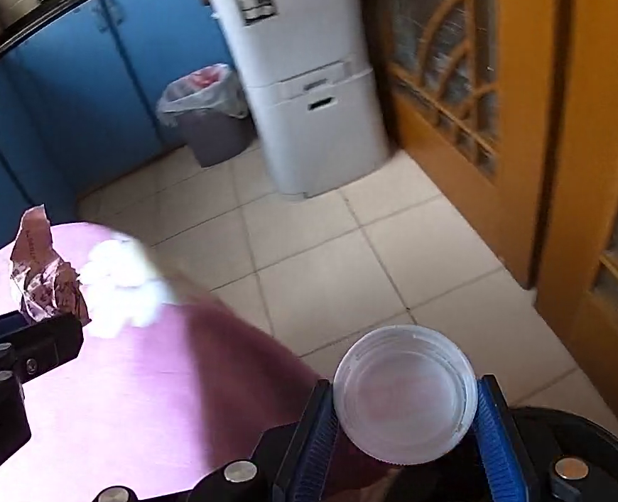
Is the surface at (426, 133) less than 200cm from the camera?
yes
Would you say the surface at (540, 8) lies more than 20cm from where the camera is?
yes
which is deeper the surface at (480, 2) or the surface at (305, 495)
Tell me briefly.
The surface at (480, 2) is further away.
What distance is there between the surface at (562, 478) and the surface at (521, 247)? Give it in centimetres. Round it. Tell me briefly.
Close to 81cm.
